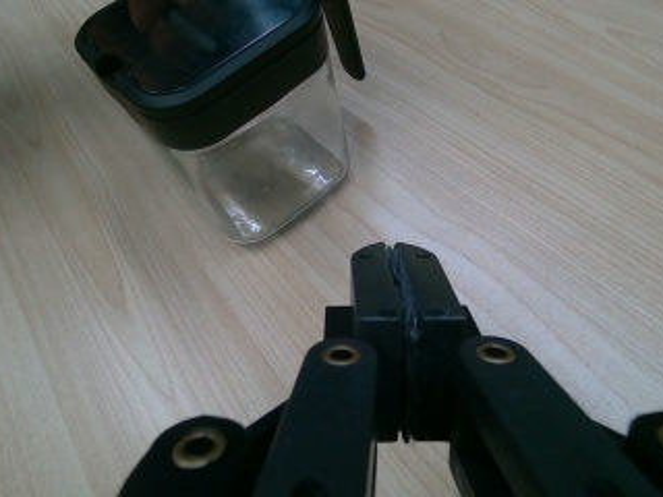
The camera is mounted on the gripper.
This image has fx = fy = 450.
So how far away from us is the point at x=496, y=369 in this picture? 6.4 cm
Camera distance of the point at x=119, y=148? 26.7 cm
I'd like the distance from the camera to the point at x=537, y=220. 19.4 cm
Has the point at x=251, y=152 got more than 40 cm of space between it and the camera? No
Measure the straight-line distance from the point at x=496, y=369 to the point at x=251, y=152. 12.8 cm
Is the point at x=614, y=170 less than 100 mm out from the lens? No
